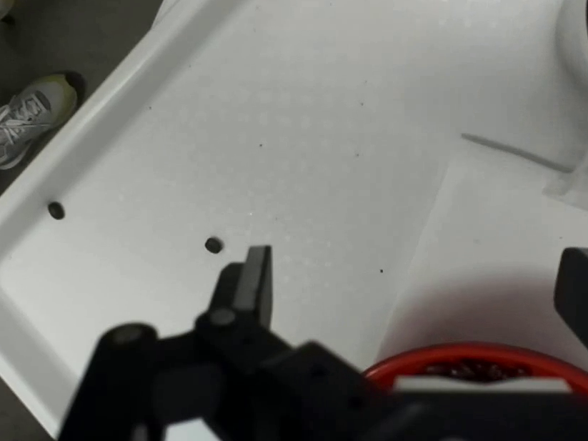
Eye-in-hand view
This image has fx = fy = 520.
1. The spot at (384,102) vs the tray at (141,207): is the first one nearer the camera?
yes
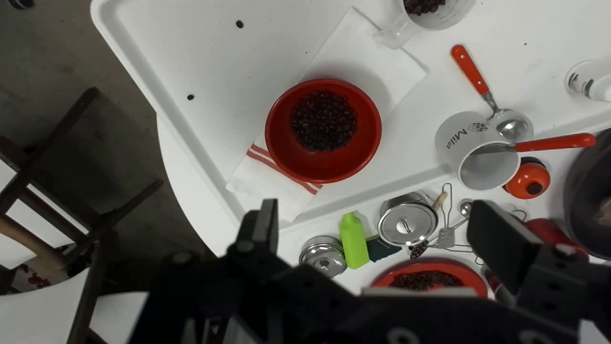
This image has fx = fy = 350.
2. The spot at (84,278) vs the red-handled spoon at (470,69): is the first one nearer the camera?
no
